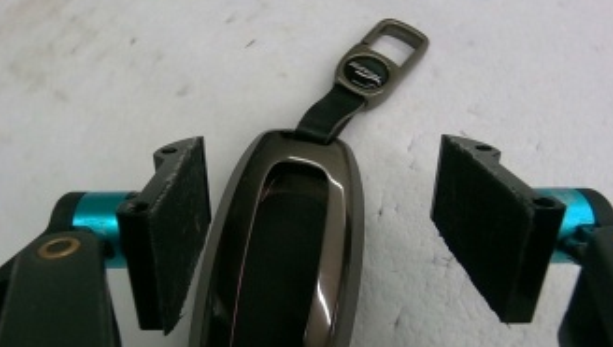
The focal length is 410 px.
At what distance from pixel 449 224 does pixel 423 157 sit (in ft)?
0.140

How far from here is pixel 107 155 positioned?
0.130 metres

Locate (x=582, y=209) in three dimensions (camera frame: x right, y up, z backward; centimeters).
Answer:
(5.2, -0.7, -7.9)

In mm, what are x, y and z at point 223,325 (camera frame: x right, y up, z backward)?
(-19, -34, -90)

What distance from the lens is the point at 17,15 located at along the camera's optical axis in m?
0.155

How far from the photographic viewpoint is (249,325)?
9.1 cm

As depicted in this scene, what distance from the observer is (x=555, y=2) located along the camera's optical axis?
0.176 m

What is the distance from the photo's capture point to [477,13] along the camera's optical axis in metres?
0.170

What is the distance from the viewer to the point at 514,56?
0.161 meters

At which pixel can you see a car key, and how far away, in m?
(286, 273), 0.096 m

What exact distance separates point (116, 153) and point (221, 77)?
0.045 meters

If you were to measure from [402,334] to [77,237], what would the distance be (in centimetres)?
8.6

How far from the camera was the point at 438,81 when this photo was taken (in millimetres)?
153

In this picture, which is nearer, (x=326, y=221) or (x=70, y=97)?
(x=326, y=221)

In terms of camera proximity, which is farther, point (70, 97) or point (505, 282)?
point (70, 97)

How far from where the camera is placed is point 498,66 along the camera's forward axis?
158 mm

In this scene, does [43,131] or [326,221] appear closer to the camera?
[326,221]

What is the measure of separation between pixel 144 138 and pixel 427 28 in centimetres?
11.6
